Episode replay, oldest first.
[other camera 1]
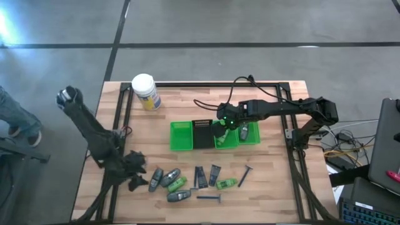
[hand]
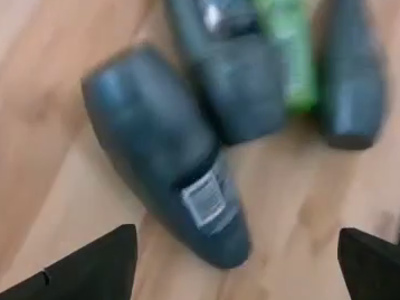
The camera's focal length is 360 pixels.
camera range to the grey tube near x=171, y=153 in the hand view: 14.6 centimeters
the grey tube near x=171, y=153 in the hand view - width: 4.4 centimeters
